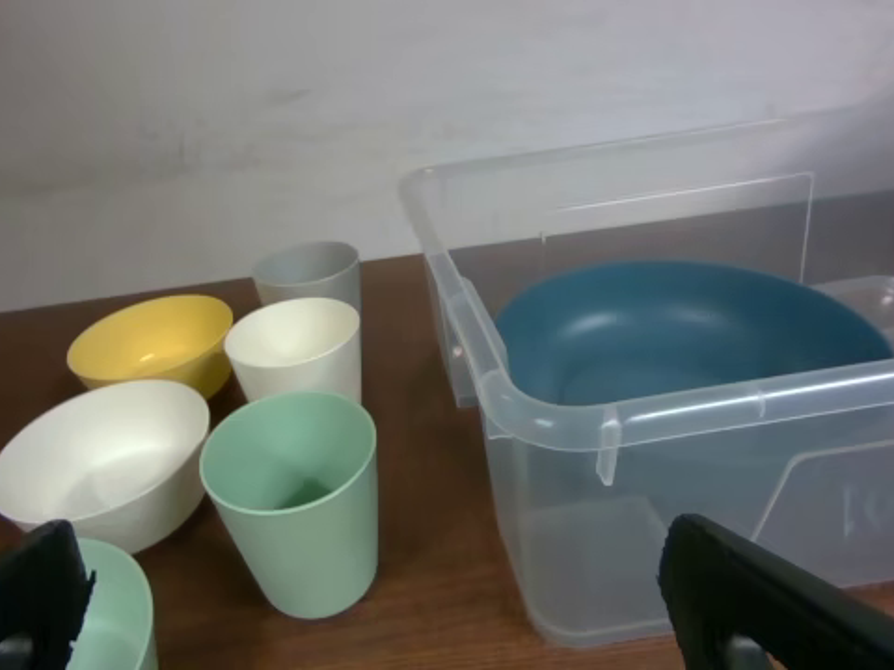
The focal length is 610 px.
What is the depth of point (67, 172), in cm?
55.8
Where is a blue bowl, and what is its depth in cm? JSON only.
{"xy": [624, 332], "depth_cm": 41.2}
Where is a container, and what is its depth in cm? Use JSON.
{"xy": [818, 456], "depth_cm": 18.9}
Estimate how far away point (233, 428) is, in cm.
27.1
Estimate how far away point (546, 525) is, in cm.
19.8
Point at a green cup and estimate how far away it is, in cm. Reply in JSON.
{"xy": [289, 475], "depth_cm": 29.8}
